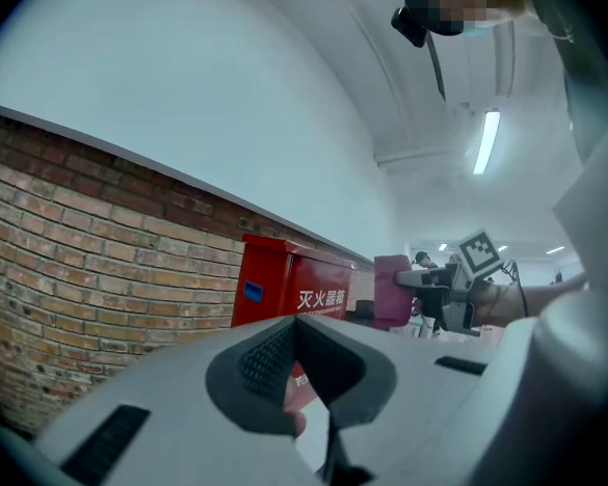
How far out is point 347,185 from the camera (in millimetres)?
1168

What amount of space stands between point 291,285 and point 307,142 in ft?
2.579

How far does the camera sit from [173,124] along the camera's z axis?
30.3 centimetres

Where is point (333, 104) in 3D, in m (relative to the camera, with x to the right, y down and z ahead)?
(0.250, -1.108, 0.998)

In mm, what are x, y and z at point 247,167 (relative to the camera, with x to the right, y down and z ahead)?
(-207, -281, 526)

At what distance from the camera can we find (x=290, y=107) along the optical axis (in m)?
0.655

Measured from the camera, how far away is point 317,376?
0.281 ft

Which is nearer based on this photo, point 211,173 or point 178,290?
point 211,173

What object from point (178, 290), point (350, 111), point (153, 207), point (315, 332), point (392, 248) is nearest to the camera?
point (315, 332)

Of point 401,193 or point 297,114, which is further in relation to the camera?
point 401,193

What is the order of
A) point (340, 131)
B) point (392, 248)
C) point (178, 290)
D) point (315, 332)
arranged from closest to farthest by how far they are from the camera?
point (315, 332) < point (178, 290) < point (340, 131) < point (392, 248)

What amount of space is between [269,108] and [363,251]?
1.357 m

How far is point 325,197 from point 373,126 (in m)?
1.613

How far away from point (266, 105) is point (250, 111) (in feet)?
0.354

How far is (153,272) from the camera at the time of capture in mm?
411

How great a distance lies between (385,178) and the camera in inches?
87.26

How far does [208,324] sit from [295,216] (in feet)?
2.077

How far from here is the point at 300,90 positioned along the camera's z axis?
2.317 ft

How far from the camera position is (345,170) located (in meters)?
1.139

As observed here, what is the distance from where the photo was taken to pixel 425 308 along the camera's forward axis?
250mm

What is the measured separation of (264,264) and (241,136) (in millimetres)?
486

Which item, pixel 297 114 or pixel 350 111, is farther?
pixel 350 111

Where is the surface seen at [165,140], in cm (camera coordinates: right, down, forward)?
(-39.2, -29.3, 30.2)
